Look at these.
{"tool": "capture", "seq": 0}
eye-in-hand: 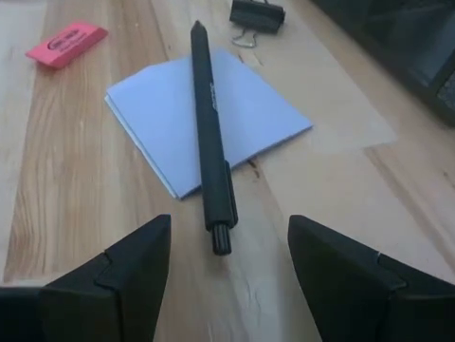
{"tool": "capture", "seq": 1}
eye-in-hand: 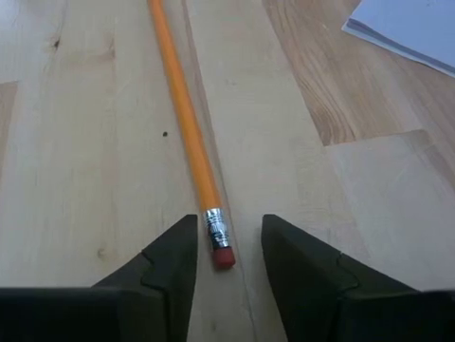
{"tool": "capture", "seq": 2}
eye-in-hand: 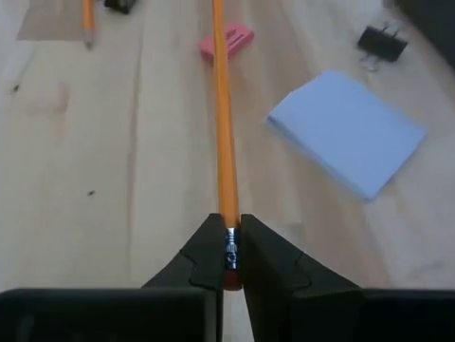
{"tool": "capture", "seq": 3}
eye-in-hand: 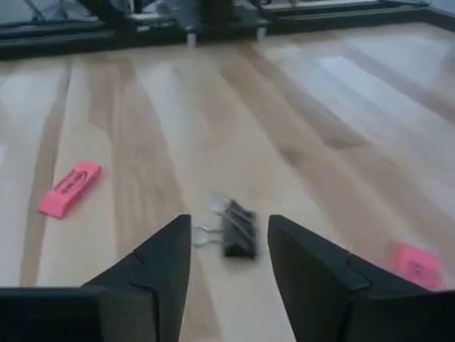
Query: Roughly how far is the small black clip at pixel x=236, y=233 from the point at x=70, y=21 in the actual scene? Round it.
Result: 45 cm
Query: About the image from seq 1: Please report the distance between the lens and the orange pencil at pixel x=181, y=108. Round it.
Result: 14 cm
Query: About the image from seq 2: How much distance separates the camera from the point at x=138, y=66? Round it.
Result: 21 cm
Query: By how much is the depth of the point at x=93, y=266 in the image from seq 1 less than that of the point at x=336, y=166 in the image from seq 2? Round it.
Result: 8 cm
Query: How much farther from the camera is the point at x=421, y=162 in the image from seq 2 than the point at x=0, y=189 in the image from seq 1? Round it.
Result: 8 cm
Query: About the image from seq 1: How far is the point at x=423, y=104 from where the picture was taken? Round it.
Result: 14 cm
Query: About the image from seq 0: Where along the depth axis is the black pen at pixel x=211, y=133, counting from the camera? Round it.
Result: 13 cm
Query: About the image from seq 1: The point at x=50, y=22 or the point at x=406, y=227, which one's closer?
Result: the point at x=406, y=227
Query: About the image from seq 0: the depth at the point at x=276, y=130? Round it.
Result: 15 cm
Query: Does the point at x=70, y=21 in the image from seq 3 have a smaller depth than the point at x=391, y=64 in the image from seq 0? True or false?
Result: false
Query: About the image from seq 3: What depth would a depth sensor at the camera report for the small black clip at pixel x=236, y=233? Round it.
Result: 18 cm
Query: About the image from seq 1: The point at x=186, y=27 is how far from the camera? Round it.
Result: 17 cm
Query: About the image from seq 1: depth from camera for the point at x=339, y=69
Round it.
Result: 15 cm
